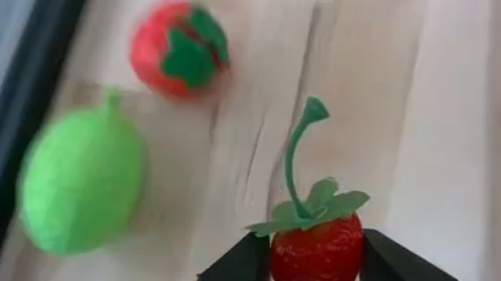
If a person described the green fruit at (85, 157) as being to the left of the small red toy strawberry at (177, 56) here, did they make an error?
No

If the image were mirrored left to right before planning, on which side, right or left, would the green fruit at (85, 157) appear?
Right

